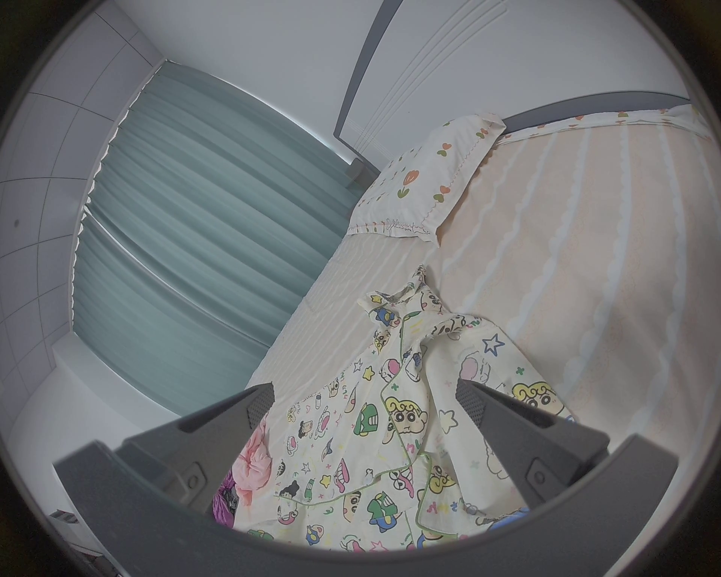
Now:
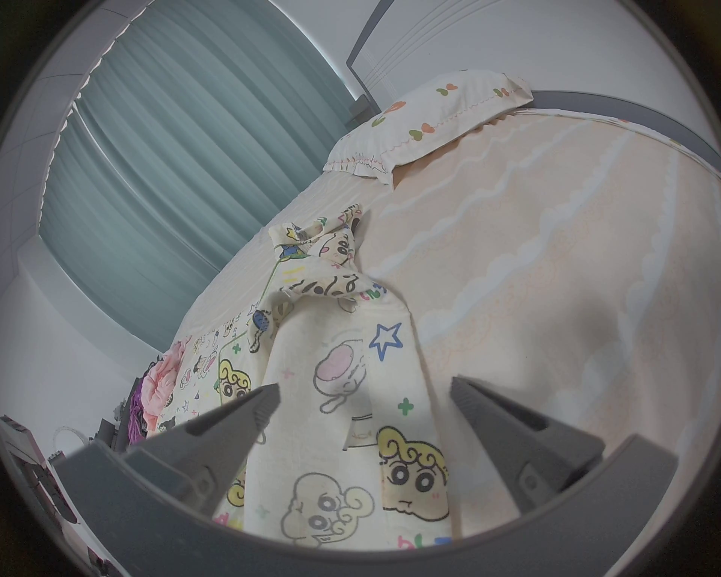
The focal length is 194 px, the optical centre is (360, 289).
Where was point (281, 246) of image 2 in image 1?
[373, 310]
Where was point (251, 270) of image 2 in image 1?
[322, 337]
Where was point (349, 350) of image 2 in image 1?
[472, 359]
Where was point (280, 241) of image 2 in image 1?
[371, 307]
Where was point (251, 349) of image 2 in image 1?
[416, 379]
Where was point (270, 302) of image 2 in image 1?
[420, 346]
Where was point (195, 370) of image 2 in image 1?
[302, 434]
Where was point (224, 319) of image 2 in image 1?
[318, 383]
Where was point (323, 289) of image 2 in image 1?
[449, 328]
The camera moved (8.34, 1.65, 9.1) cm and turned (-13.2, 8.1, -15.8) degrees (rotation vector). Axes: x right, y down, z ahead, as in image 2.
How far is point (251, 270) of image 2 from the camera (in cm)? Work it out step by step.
Match in image 1: (322, 337)
Lens distortion: too large to triangulate
Depth by eye ≈ 49.5 cm
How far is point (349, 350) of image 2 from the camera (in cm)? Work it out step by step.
Match in image 1: (472, 359)
Lens distortion: too large to triangulate
Depth by eye ≈ 12.3 cm
